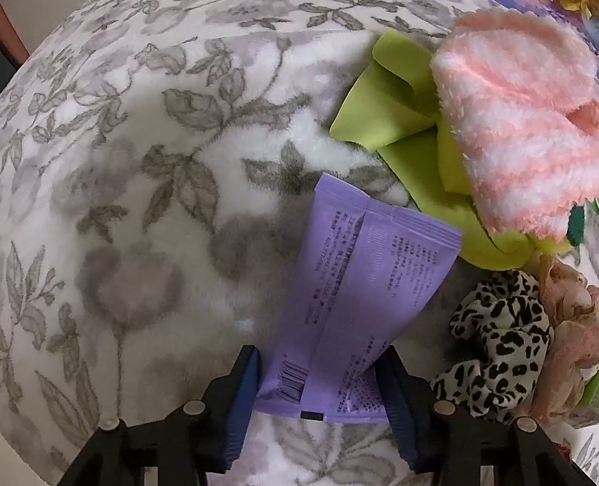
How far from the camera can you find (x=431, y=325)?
0.123m

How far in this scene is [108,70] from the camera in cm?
17.3

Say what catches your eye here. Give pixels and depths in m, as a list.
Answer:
- purple pouch [360, 285]: 0.092 m
- pink fluffy cloth [526, 142]: 0.083 m
- leopard scrunchie [498, 332]: 0.088 m
- green cloth [379, 109]: 0.144 m

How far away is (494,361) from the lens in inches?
3.20

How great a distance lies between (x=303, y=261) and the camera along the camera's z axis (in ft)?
0.315

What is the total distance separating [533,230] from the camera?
10.7 centimetres

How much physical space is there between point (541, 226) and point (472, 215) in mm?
40

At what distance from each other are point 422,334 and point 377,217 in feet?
0.222

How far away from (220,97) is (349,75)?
8.0 centimetres

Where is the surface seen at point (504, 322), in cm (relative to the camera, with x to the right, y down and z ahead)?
(7.9, 2.9, 8.9)

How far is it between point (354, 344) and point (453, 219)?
0.286ft

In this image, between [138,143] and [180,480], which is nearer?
[180,480]

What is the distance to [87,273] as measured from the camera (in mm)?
129

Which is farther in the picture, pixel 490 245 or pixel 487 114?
pixel 490 245

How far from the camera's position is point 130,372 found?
116mm

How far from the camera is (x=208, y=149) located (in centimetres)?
14.6

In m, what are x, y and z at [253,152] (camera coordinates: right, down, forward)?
(-0.024, -0.048, 0.146)
